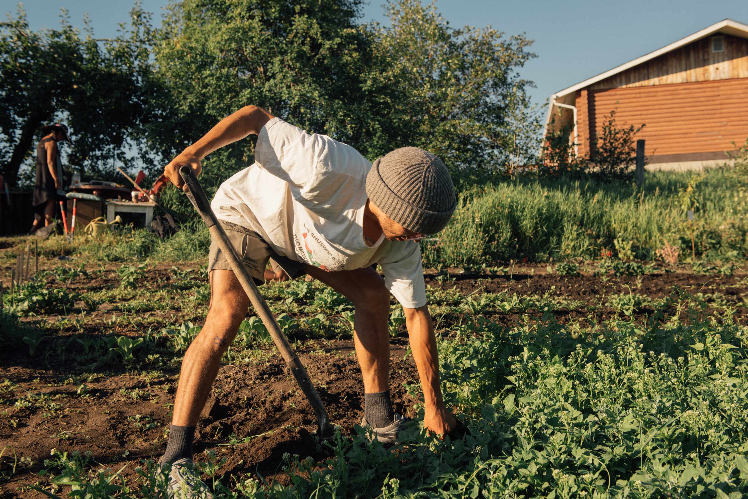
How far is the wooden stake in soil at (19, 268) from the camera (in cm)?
545.3
